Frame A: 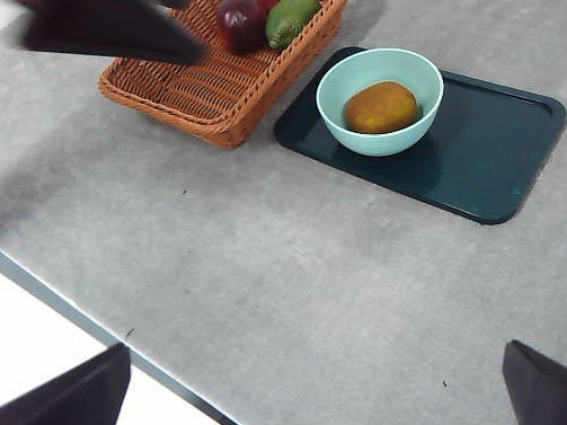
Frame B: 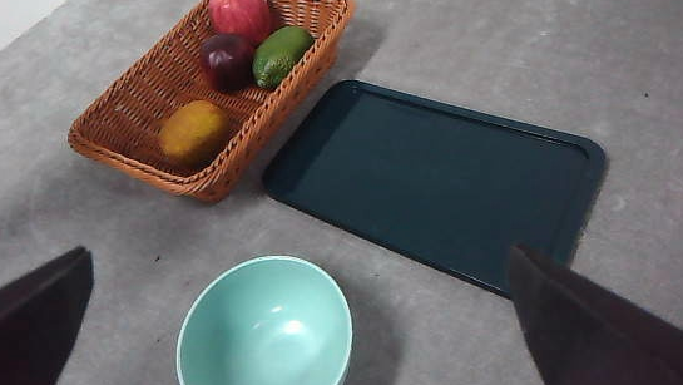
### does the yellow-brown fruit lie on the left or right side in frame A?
right

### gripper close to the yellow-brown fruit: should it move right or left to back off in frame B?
right

